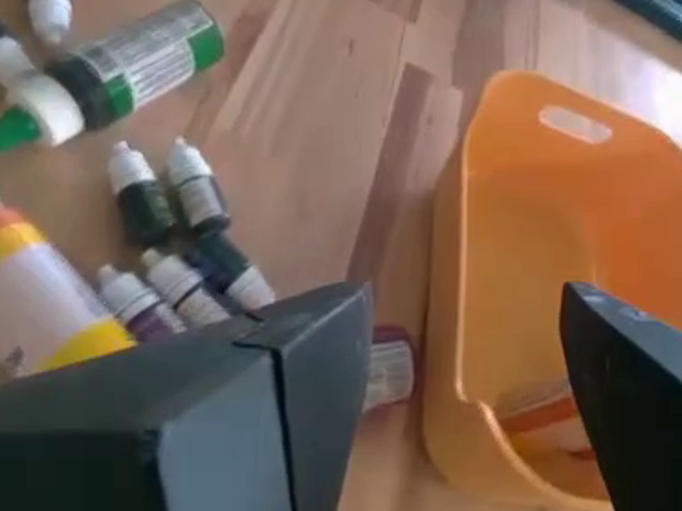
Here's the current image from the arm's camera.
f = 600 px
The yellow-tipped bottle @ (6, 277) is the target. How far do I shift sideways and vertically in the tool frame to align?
left 149 millimetres, down 38 millimetres
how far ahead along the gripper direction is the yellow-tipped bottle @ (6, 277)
approximately 80 millimetres
